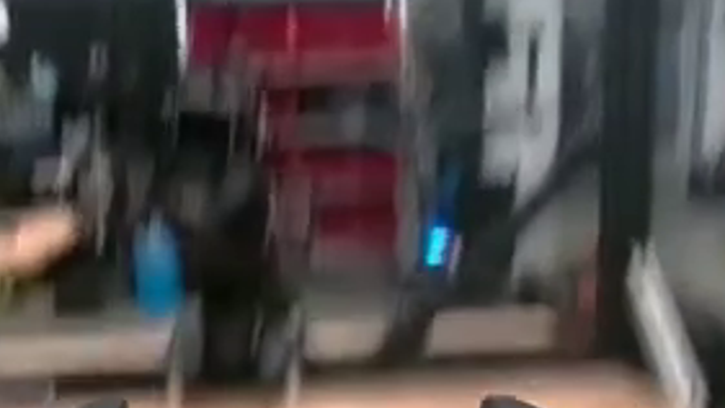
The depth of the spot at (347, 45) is 13.3 feet.
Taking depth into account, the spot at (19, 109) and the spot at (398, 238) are 6.0 feet apart.
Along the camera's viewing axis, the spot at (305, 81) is 12.9 feet out.
